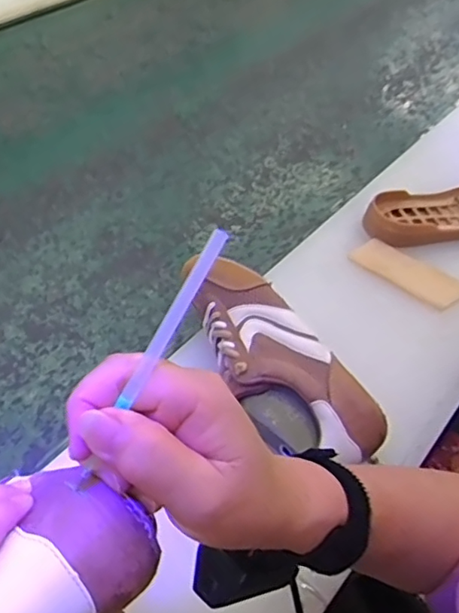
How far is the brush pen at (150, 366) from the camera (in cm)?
23.0
